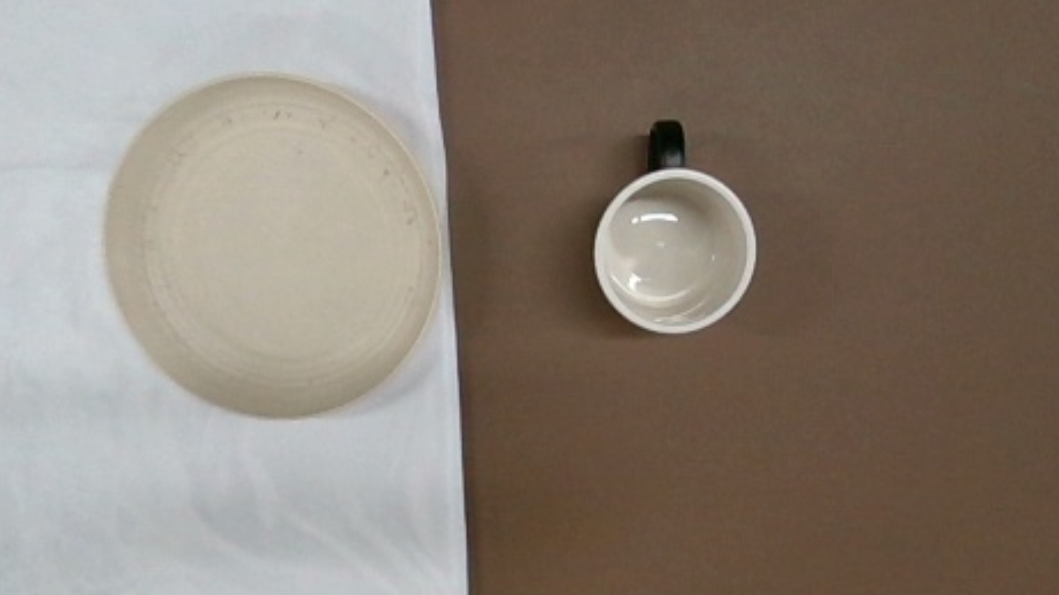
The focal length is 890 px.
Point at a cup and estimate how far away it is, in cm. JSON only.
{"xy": [676, 235], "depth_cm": 58.4}
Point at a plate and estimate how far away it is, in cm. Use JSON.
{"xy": [272, 221], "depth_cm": 59.1}
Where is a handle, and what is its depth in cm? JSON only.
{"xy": [665, 136], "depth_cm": 55.2}
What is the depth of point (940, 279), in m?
0.59
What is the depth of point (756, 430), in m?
0.62
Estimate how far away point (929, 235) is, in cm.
58.8
